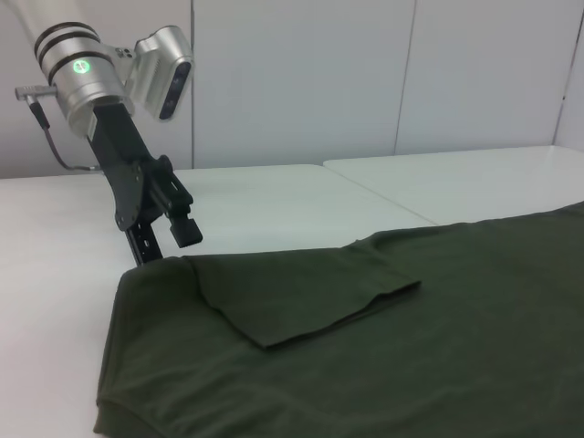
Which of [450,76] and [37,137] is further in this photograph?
[450,76]

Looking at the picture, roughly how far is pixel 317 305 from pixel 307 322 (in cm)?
3.1

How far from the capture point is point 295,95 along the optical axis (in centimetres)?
92.9

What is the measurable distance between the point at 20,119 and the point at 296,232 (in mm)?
436

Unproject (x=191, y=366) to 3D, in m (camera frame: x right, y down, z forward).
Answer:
(-0.071, 0.098, 0.373)

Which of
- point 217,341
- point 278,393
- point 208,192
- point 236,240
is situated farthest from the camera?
point 208,192

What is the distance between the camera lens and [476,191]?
0.844 meters

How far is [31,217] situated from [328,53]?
541mm

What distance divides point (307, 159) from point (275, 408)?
681 millimetres

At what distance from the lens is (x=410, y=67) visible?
100.3cm

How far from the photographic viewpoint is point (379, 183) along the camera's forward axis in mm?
846

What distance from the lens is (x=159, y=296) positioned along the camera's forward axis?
1.460 ft

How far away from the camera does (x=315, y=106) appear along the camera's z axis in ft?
3.121

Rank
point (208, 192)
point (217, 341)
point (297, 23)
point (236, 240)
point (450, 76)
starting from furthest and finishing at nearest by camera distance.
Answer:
point (450, 76) > point (297, 23) > point (208, 192) > point (236, 240) > point (217, 341)

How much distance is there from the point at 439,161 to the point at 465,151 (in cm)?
12.3

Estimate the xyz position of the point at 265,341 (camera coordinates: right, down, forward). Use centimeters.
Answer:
(-2.4, 8.9, 40.5)

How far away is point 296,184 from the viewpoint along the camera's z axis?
31.90 inches

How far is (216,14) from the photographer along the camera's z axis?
0.830 m

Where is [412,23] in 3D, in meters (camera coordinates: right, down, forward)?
(0.202, -0.345, 0.975)

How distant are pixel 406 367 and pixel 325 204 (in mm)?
365

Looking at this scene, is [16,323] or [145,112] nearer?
[16,323]

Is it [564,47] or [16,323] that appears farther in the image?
[564,47]

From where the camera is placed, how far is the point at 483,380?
383 mm
